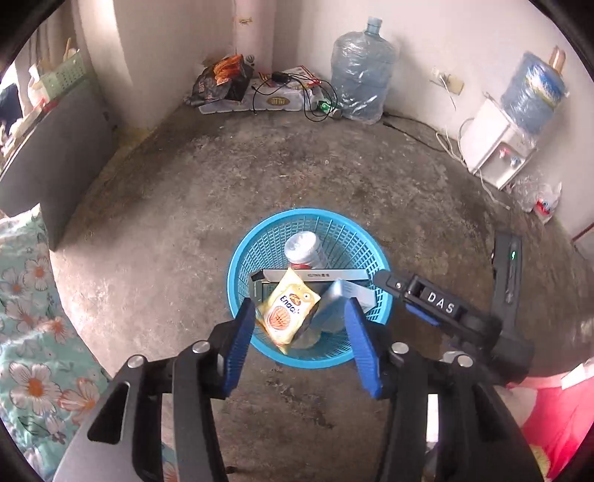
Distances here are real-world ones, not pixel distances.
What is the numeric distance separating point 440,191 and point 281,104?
70.8 cm

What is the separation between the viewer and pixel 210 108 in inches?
29.79

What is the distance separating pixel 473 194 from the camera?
0.745 meters

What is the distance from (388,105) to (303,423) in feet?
4.233

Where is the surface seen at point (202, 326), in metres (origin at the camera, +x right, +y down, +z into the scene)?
(-0.217, 0.179, 0.475)

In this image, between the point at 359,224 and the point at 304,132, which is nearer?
the point at 359,224

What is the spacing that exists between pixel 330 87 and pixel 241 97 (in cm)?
38.0

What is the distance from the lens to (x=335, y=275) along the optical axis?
35.8 centimetres

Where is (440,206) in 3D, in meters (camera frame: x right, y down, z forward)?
(0.512, -0.152, 0.689)

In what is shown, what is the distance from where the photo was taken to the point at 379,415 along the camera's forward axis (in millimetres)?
415

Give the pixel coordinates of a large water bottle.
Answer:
(362, 69)

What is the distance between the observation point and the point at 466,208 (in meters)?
0.705

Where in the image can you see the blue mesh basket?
[238,274]

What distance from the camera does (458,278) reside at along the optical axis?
22.79 inches

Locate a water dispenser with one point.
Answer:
(498,156)

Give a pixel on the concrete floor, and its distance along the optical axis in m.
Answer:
(178,208), 0.597 m

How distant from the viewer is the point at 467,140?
787 millimetres

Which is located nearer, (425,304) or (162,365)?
(162,365)

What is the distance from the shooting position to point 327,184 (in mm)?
670

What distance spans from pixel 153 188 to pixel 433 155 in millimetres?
1105

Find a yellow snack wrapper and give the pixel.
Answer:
(288,310)

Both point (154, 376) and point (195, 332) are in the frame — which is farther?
point (195, 332)
